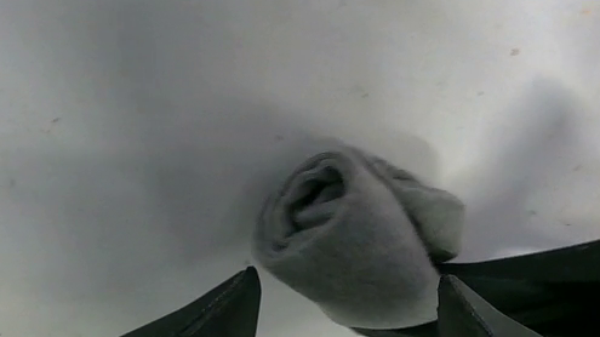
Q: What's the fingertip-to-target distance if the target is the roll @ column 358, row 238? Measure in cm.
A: The fingertips are 1.5 cm from the roll @ column 358, row 238.
